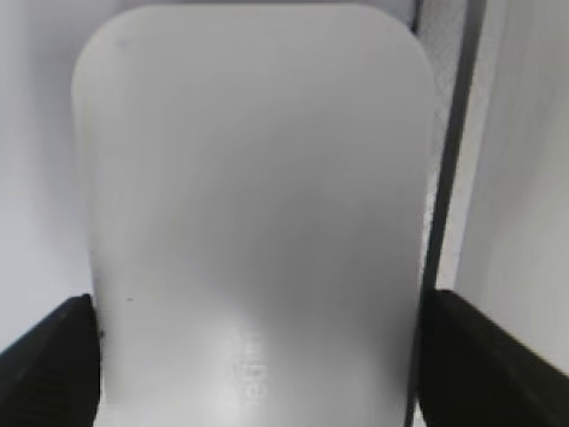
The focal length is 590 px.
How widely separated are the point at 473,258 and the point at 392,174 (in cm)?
6.2

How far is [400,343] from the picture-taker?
0.382 feet

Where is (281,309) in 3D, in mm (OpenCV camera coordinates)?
(-1, 18, 110)

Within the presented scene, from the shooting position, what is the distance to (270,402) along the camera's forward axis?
0.379 feet

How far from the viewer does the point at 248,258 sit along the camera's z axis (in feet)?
0.348

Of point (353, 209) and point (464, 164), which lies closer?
point (353, 209)

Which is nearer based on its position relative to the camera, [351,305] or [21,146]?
[351,305]

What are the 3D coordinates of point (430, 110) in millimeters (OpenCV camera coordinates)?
(25, -18, 103)

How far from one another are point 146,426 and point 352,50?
0.081 m

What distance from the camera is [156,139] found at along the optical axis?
0.326ft

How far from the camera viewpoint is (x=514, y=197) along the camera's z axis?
149mm

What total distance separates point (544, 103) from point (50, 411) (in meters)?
0.122

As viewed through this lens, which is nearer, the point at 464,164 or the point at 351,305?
the point at 351,305

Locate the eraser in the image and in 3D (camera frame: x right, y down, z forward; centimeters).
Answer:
[254, 244], at (-0.5, 0.5, 10.5)

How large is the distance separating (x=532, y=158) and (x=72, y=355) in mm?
112

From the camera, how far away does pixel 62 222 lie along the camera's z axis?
5.60 inches

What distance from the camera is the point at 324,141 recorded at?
0.101 metres

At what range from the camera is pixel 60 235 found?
14.3cm
